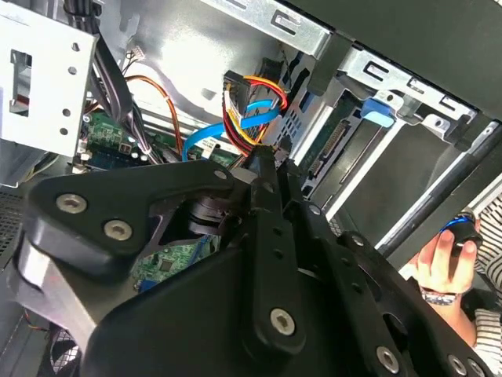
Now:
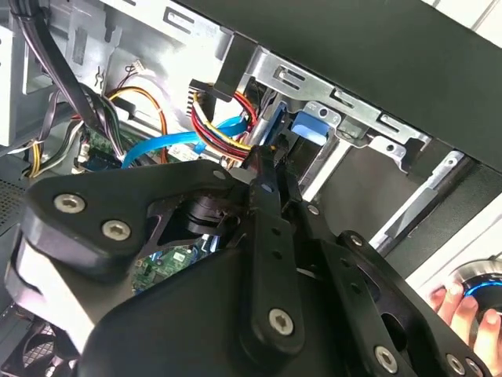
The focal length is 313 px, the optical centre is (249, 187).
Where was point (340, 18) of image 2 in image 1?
[428, 18]
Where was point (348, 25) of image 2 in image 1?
[434, 24]
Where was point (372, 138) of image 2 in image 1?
[421, 116]
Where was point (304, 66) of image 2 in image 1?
[391, 59]
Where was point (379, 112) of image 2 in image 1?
[443, 95]
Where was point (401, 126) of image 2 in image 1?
[457, 105]
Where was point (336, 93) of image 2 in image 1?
[411, 82]
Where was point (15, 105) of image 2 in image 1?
[82, 113]
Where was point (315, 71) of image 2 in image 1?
[400, 63]
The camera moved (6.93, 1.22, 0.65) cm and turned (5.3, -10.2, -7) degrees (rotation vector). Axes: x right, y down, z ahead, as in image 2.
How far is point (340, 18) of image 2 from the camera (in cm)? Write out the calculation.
Same point in image 1: (428, 18)
Lens distortion: small
Corrected for the turn = (428, 18) rotated by (-5.3, 10.2, 7) degrees = (521, 62)
Disparity in x = 521 - 340 = 181 px
Pixels from centre = 521 - 249 = 272 px
Depth = (focal length · move right - pixels from centre · move ahead) / disparity = (313 · 6.93 - 272 · 0.65) / 181 = (2169.09 - 176.8) / 181 = 1992.29 / 181 = 11.0 cm
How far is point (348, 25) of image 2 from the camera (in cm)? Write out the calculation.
Same point in image 1: (434, 24)
Lens distortion: small
Corrected for the turn = (434, 24) rotated by (-5.3, 10.2, 7) degrees = (528, 69)
Disparity in x = 528 - 348 = 180 px
Pixels from centre = 528 - 249 = 279 px
Depth = (focal length · move right - pixels from centre · move ahead) / disparity = (313 · 6.93 - 279 · 0.65) / 180 = (2169.09 - 181.35) / 180 = 1987.74 / 180 = 11.0 cm
